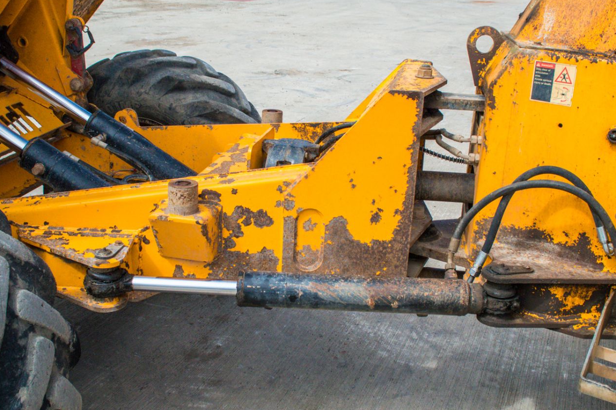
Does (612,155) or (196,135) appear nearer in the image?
(612,155)

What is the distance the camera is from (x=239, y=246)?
2.49 meters

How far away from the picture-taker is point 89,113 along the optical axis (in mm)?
3289

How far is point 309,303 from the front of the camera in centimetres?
223

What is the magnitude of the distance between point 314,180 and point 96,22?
1116cm

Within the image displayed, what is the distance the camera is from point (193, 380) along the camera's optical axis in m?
2.94

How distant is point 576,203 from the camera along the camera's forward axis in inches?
88.1

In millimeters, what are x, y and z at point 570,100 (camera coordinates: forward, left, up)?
(2163, -799, 318)

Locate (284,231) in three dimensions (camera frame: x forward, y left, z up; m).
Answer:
(2.44, 0.08, -0.09)

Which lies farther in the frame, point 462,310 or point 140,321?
point 140,321

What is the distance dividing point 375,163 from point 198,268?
72cm

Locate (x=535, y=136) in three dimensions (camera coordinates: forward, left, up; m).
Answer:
(2.23, -0.71, 0.22)

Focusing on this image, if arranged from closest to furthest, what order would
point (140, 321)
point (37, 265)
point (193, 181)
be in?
point (37, 265) < point (193, 181) < point (140, 321)

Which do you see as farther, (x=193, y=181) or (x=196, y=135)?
(x=196, y=135)

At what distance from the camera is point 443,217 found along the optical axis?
4696 millimetres

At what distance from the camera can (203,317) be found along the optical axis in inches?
135

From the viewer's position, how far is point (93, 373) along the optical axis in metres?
2.94

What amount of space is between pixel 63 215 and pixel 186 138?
3.75 feet

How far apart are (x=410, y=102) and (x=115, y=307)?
1.19 metres

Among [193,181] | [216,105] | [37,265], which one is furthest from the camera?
[216,105]

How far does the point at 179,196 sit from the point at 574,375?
6.24 feet

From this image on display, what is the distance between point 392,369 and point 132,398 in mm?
1086

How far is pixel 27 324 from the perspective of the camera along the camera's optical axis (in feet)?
6.26
